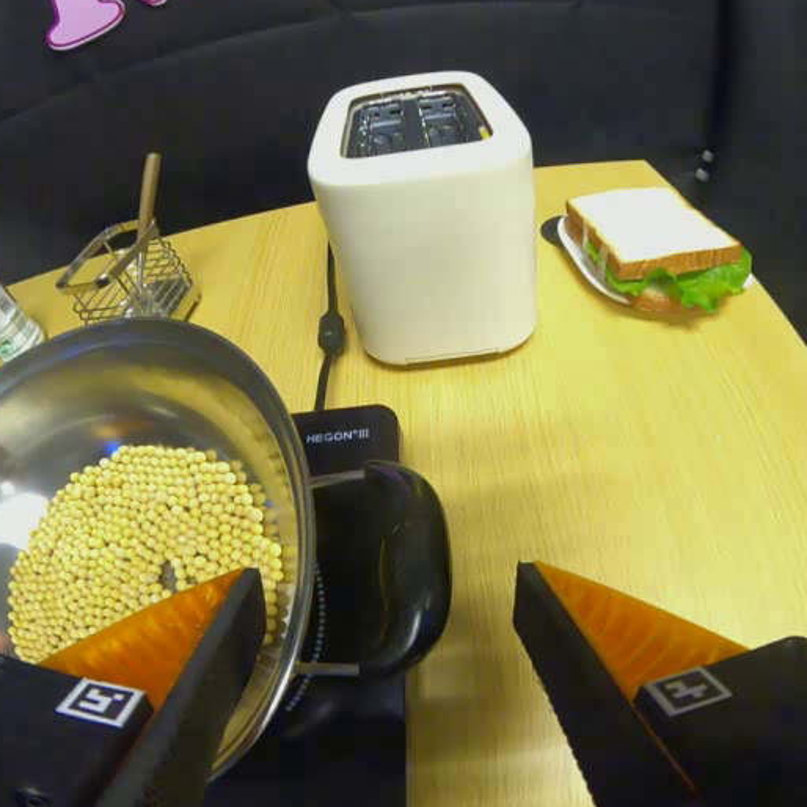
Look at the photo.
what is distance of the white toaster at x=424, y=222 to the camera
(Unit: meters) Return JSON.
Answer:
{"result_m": 0.250}
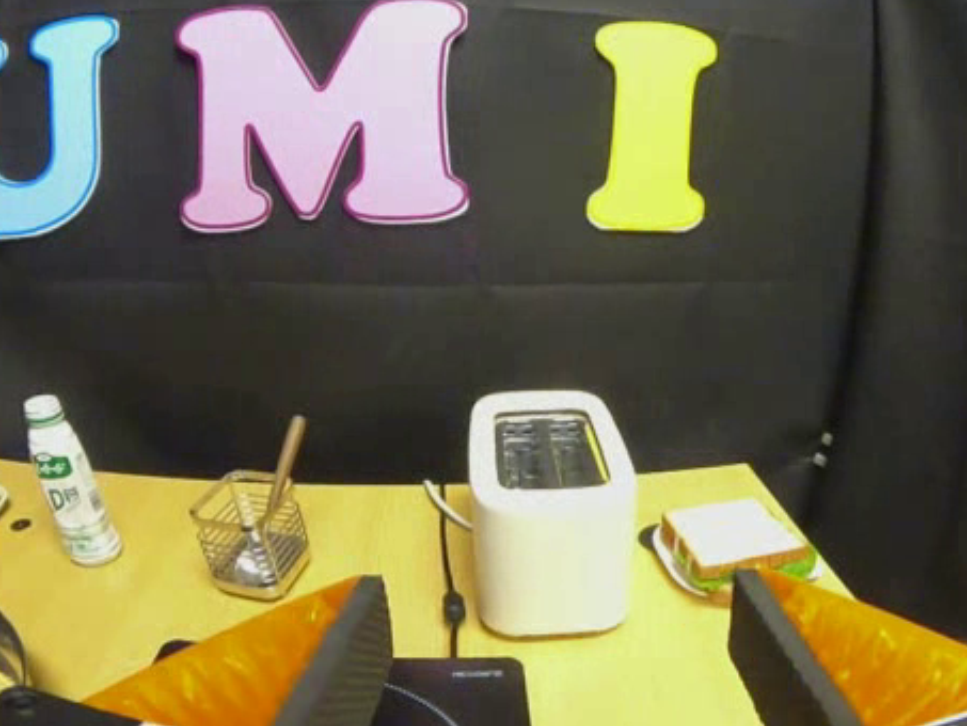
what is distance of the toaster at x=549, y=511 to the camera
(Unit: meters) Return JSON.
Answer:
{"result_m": 0.466}
